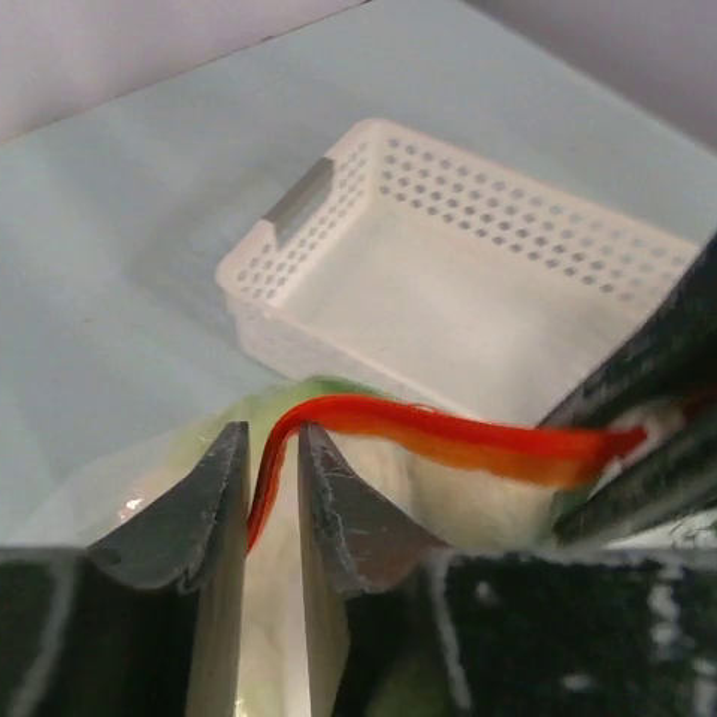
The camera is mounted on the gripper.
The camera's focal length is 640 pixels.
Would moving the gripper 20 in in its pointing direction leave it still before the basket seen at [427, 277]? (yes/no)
No

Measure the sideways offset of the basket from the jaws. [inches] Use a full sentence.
Centering the tool tip on the basket calls for a sideways translation of 4.8 in to the right.

